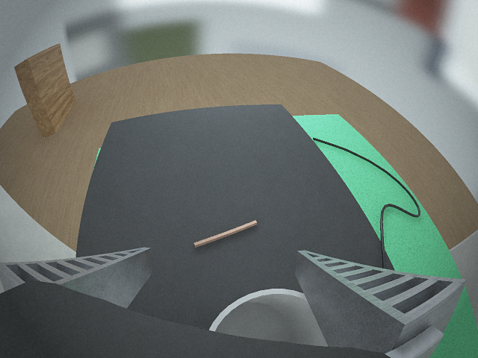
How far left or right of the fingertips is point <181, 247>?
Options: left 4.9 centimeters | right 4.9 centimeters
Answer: left 4.9 centimeters
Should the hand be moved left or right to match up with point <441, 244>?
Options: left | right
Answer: right
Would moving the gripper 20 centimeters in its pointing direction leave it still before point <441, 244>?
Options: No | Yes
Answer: No
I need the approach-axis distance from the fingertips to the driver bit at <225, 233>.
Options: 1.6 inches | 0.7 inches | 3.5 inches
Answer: 3.5 inches
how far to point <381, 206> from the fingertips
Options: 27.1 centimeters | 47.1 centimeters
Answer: 27.1 centimeters
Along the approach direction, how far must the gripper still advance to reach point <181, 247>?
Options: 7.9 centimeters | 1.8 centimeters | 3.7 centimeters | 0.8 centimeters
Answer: 7.9 centimeters
